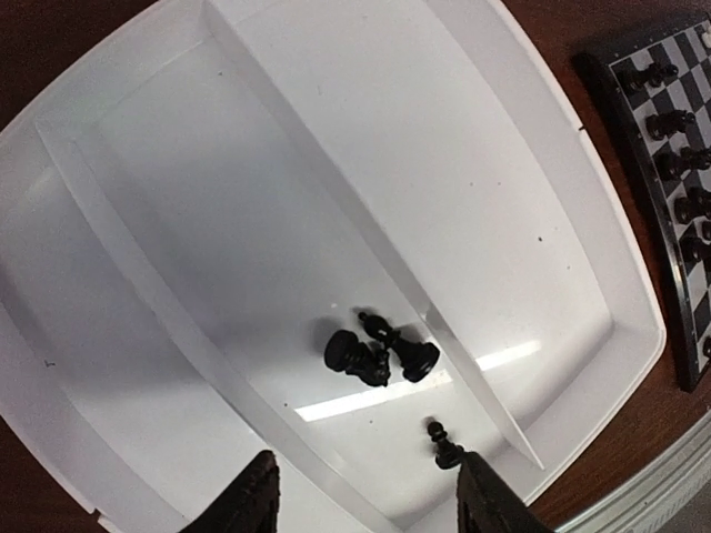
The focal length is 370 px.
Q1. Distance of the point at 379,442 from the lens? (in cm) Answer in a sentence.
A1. The camera sees the point at 379,442 at a depth of 16.8 cm.

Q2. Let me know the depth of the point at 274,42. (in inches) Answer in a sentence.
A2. Measured from the camera, the point at 274,42 is 5.5 in away.

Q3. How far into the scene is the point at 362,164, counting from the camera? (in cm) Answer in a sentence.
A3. Looking through the camera, the point at 362,164 is about 15.5 cm away.

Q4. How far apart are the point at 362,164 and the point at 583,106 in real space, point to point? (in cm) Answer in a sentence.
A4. The real-world distance between the point at 362,164 and the point at 583,106 is approximately 15.0 cm.

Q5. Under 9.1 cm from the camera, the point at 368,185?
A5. nope

